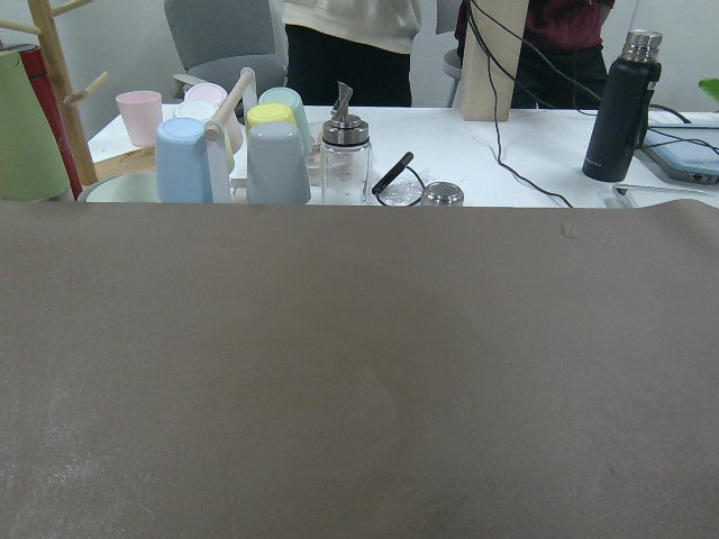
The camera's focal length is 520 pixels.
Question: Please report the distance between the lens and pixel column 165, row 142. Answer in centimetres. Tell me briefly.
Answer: Pixel column 165, row 142 sits 54.6 centimeters from the camera.

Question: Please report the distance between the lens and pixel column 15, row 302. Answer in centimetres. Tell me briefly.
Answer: Pixel column 15, row 302 sits 40.3 centimeters from the camera.

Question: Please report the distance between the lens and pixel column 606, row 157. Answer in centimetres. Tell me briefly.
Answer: Pixel column 606, row 157 sits 84.3 centimeters from the camera.

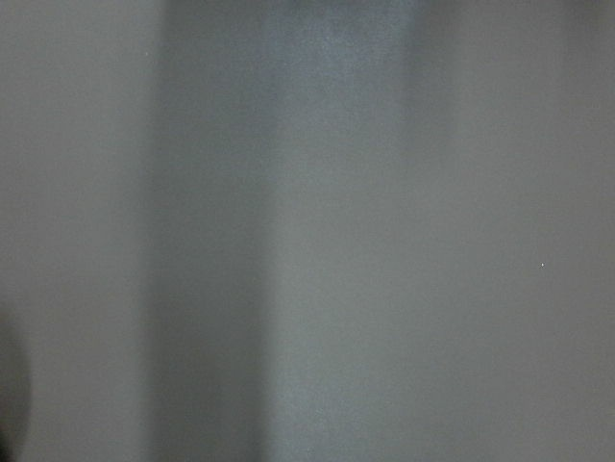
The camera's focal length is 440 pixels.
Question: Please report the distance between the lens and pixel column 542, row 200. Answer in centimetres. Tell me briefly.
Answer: Pixel column 542, row 200 sits 33.9 centimeters from the camera.

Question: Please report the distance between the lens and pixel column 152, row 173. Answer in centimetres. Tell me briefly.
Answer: Pixel column 152, row 173 sits 34.3 centimeters from the camera.

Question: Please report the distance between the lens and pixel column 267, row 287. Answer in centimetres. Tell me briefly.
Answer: Pixel column 267, row 287 sits 34.2 centimeters from the camera.

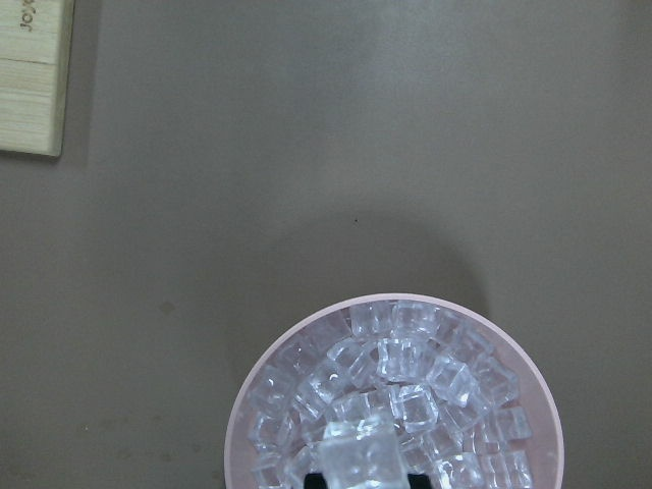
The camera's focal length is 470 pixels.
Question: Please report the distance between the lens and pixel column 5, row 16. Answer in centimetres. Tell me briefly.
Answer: Pixel column 5, row 16 sits 33.6 centimeters from the camera.

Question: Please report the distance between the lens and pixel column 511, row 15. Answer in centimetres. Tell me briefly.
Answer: Pixel column 511, row 15 sits 35.0 centimeters from the camera.

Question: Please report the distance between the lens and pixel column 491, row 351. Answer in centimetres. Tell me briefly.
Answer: Pixel column 491, row 351 sits 30.5 centimeters from the camera.

